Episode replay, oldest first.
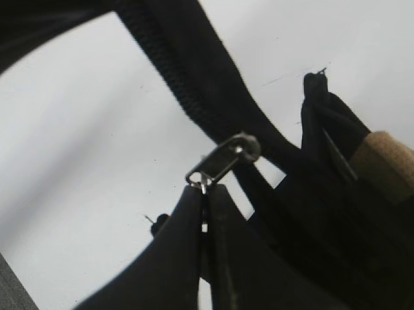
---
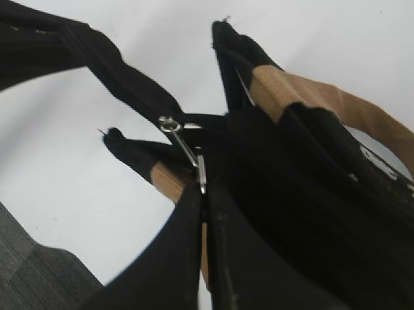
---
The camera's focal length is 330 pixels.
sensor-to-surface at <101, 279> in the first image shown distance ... 34 cm
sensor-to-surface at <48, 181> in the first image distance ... 39 cm
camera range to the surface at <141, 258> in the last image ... 8 cm
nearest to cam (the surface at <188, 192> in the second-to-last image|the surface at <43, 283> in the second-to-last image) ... The surface at <188, 192> in the second-to-last image
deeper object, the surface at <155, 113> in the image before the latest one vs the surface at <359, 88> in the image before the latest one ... The surface at <155, 113> in the image before the latest one
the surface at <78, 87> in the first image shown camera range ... 42 cm
